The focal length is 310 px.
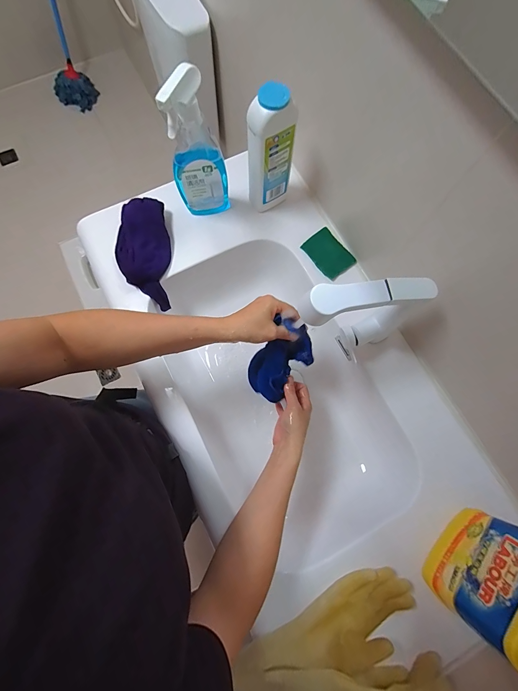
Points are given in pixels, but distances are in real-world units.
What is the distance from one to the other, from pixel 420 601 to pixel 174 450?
0.51 m

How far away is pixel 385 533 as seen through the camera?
50.7 centimetres

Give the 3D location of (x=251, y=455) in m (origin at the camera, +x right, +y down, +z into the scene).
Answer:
(-0.015, 0.233, 0.645)

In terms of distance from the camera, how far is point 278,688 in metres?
0.44

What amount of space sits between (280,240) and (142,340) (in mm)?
372

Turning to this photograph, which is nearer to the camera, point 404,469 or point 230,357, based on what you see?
point 404,469

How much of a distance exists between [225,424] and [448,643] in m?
0.51

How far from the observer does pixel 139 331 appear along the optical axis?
0.41m

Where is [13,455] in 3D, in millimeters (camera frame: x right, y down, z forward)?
(-177, 79, 221)

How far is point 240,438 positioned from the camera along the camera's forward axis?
66.5 centimetres

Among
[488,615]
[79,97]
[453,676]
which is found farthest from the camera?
[79,97]

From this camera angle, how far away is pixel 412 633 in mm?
498

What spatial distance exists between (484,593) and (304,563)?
24.3cm

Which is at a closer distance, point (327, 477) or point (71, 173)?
point (327, 477)

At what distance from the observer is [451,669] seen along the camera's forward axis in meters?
0.45

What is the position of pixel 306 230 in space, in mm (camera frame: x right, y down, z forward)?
(98, -239, 634)

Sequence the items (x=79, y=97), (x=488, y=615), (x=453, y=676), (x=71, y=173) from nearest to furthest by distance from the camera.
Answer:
(x=488, y=615), (x=453, y=676), (x=79, y=97), (x=71, y=173)

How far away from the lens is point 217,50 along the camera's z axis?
0.75m

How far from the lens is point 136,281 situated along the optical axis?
596mm

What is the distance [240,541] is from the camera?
42.0 cm

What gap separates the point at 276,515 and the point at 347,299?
31.8cm

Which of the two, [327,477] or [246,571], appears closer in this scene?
[246,571]

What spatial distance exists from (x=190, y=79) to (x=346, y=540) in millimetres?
729
